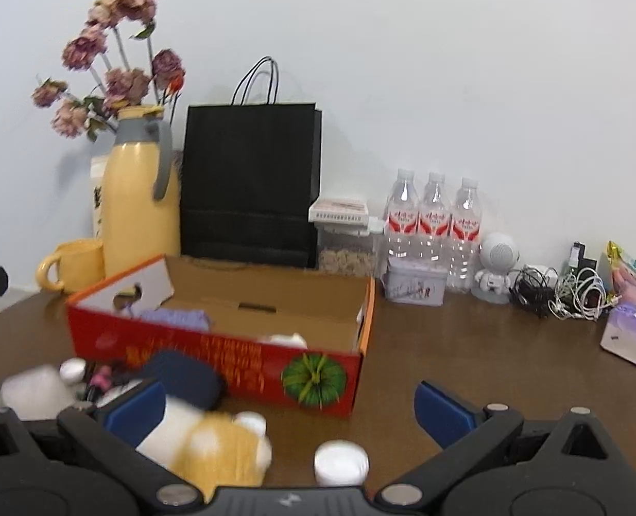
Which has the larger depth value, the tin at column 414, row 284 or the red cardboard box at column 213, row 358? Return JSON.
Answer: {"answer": "tin"}
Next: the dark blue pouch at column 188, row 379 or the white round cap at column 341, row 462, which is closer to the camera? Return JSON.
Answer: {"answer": "white round cap"}
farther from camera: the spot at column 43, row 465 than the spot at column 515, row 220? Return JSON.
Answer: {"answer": false}
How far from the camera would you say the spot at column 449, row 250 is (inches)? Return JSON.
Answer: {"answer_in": 28}
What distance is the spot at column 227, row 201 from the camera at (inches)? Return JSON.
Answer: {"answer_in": 27}
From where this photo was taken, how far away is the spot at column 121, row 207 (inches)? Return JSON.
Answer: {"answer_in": 22}
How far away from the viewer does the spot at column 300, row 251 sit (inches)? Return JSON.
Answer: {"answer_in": 27}
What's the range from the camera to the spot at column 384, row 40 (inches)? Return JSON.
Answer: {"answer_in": 27}
